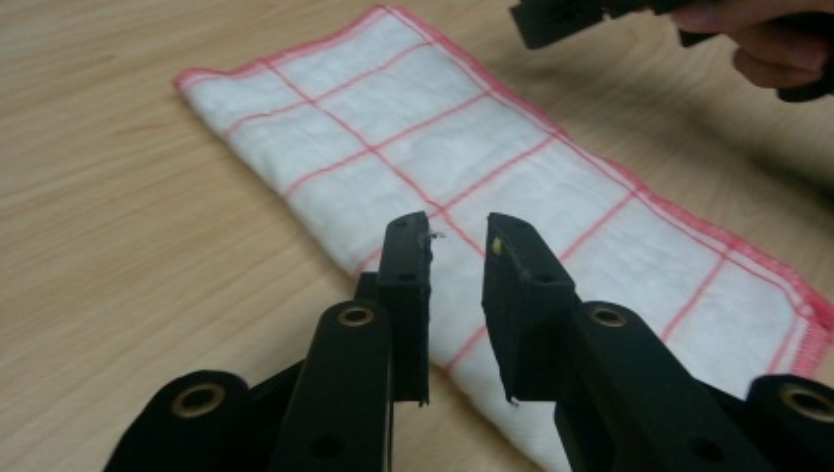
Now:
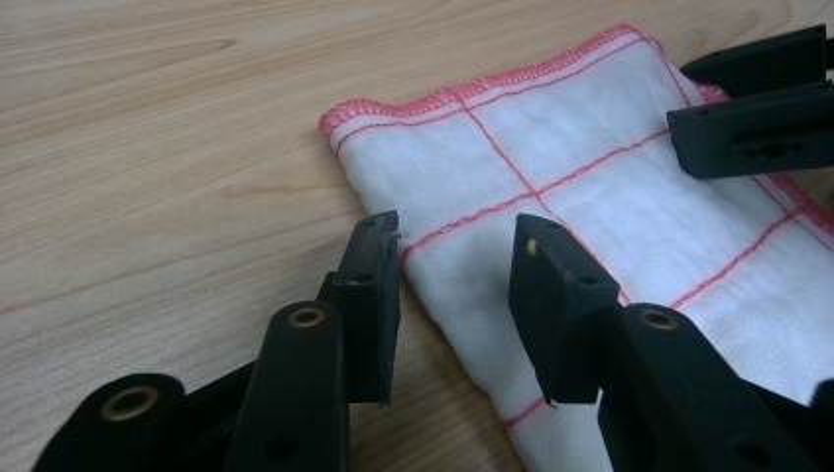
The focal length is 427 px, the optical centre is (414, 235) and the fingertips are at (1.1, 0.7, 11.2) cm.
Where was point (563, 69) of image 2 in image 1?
[339, 38]
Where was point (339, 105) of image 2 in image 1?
[183, 72]
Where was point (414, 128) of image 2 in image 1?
[244, 87]
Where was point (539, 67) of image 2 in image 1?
[324, 40]
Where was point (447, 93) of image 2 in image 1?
[260, 61]
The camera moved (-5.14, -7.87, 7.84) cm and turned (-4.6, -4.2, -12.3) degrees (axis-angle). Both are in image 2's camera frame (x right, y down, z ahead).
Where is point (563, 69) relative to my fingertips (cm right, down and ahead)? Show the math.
Same point in image 1: (339, 38)
Lens distortion: small
Without the rotation = (339, 38) rotated by (4.6, 4.2, 12.3) degrees = (417, -12)
Disparity in x = 417 − 563 = -146 px
Pixels from centre = 417 − 414 = 3 px
Depth = (focal length × move right − pixels from centre × move ahead) / disparity = (427 × (-5.14) − 3 × 7.84) / (-146) = (-2194.78 − 23.52) / (-146) = -2218.3 / (-146) = 15.2 cm
Right of the camera = (x − centre x) × depth / focal length = (563 − 414) × 15.2 / 427 = 5.3 cm
Down from the camera = (y − centre y) × depth / focal length = (69 − 235) × 15.2 / 427 = -5.9 cm
Offset = (right, down, depth) − fingertips = (5.3, -5.9, 15.2) − (1.1, 0.7, 11.2) = (4.2, -6.6, 4.0) cm
Would closing now pinch that exact spot? no
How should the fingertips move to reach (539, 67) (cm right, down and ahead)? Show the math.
Same point in image 1: (324, 40)
Lens distortion: small
Without the rotation = (324, 40) rotated by (4.6, 4.2, 12.3) degrees = (401, -13)
Disparity in x = 401 − 539 = -138 px
Pixels from centre = 401 − 414 = -13 px
Depth = (focal length × move right − pixels from centre × move ahead) / disparity = (427 × (-5.14) − (-13) × 7.84) / (-138) = (-2194.78 − (-101.92)) / (-138) = -2092.86 / (-138) = 15.2 cm
Right of the camera = (x − centre x) × depth / focal length = (539 − 414) × 15.2 / 427 = 4.4 cm
Down from the camera = (y − centre y) × depth / focal length = (67 − 235) × 15.2 / 427 = -6.0 cm
Offset = (right, down, depth) − fingertips = (4.4, -6.0, 15.2) − (1.1, 0.7, 11.2) = (3.3, -6.7, 4.0) cm
Would closing now pinch that exact spot? no
